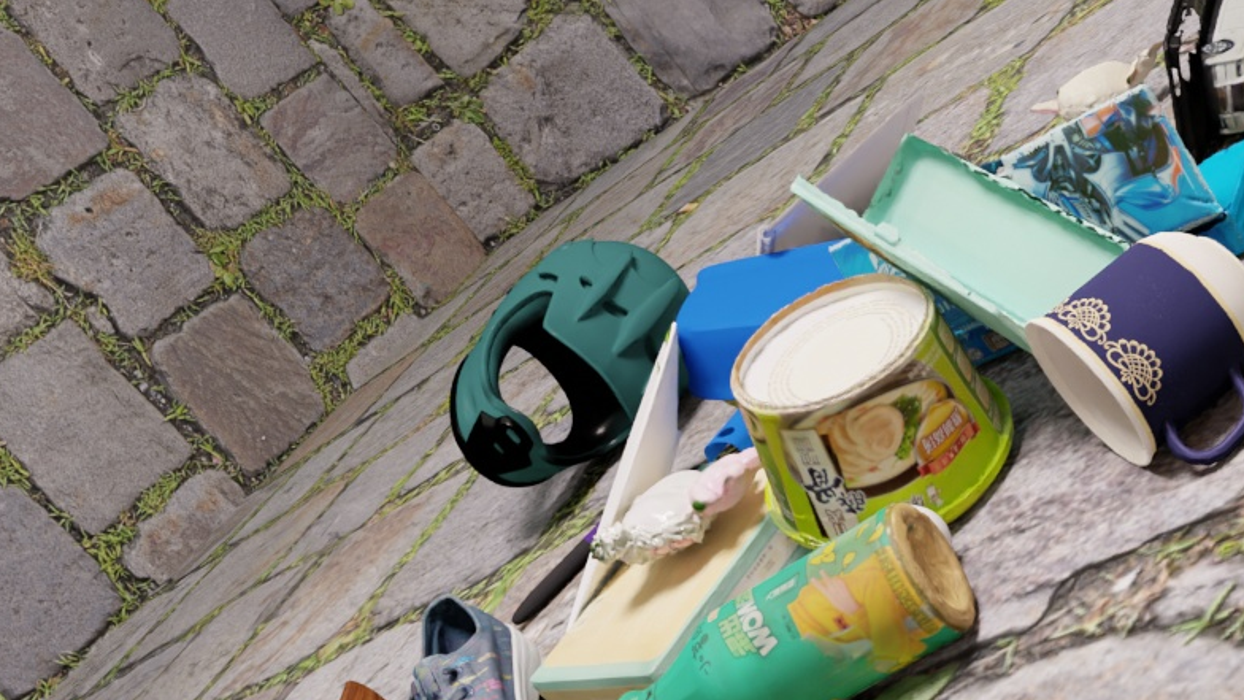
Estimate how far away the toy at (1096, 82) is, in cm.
112.0
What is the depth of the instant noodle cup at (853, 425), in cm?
79.3
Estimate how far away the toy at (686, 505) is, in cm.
85.1
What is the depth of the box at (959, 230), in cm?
77.9
